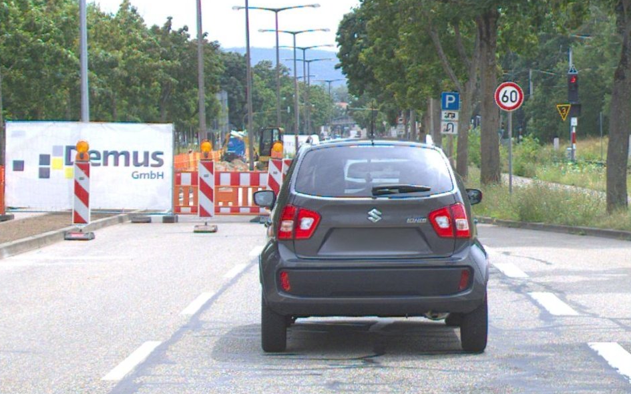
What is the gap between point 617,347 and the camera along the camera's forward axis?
17304 mm

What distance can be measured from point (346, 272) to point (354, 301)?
0.66ft

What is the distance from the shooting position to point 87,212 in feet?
148

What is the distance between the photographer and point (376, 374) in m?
15.3

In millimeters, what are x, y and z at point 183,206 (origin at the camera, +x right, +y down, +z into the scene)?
(-2685, 202, 46886)

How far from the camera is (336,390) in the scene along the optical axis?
14.2 meters

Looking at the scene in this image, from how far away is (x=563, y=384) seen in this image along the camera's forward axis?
14.7m

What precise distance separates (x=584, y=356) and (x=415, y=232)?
1.85 meters

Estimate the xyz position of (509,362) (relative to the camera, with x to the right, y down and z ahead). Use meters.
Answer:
(1.36, 1.16, 15.98)

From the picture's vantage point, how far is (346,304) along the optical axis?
15.7 metres

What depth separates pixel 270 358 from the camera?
16.3 m

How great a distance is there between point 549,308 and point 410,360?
16.6 feet

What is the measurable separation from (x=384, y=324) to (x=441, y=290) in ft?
2.76

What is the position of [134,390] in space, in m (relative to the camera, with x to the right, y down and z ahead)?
(-1.11, 1.18, 14.19)

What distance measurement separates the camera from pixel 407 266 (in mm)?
15601

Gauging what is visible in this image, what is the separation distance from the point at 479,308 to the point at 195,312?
5.63 metres

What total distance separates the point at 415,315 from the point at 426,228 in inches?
23.6

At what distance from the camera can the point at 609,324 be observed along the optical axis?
19.3m
